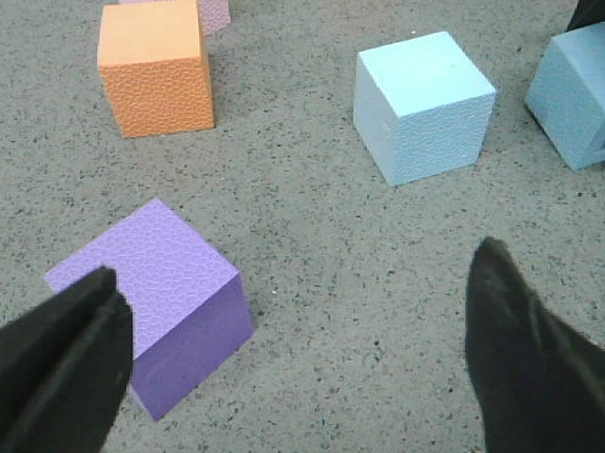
Tell me how far into the scene point (91,115) sits, measured from the camera. 40.0 centimeters from the camera.
Tell me how far into the scene point (544,94) sits, measured from the camera. 36.3 centimeters from the camera.
Tell me how far into the scene point (378,28) sits, measured from the camera. 45.0 centimeters from the camera.
Tell me how far into the scene point (141,15) sits, measured from the camera. 36.5 centimeters from the camera.
Tell me how far into the scene point (561,45) sits, measured from the camera. 33.7 centimeters from the camera.
Tell me how far into the scene point (247,43) sits, measured from the camera. 44.3 centimeters from the camera.
Point (446,269): more than 20 centimeters from the lens or not? (Y/N) Y.
From point (141,15), how far is point (91,115)? Straight line: 7.9 centimeters.
